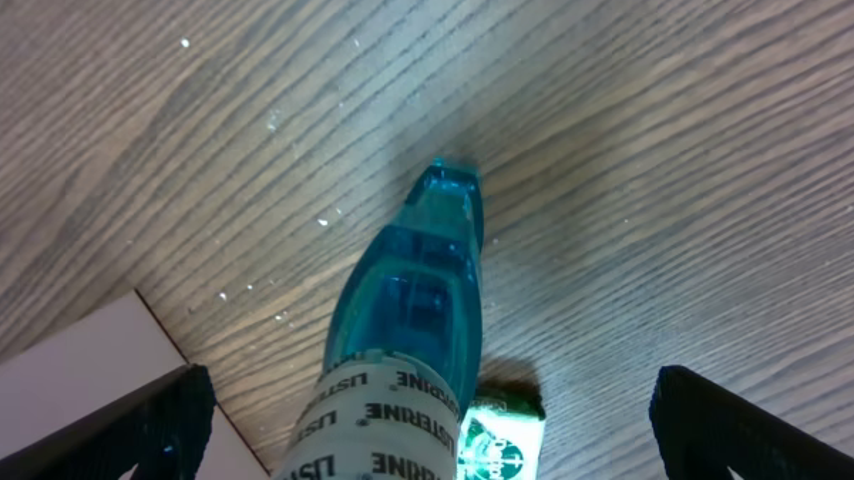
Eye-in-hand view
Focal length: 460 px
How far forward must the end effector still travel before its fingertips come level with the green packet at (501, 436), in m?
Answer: 0.095 m
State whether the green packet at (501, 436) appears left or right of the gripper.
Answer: Right
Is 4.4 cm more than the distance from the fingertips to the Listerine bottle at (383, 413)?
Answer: Yes
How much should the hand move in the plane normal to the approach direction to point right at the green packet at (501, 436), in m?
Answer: Right: 0.038 m, then down: 0.124 m
